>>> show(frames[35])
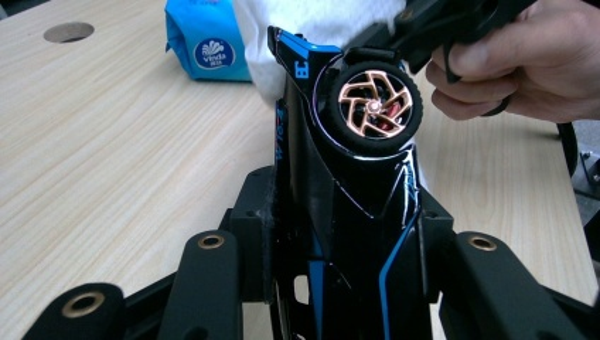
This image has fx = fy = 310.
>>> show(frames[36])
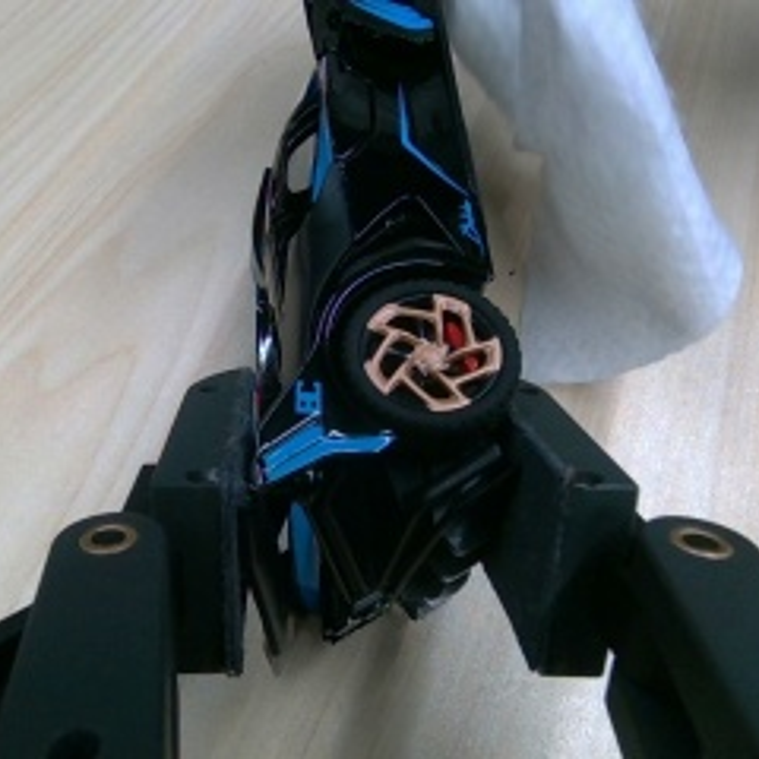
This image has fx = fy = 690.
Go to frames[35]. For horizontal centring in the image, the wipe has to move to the right.
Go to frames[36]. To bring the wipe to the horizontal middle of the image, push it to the left.
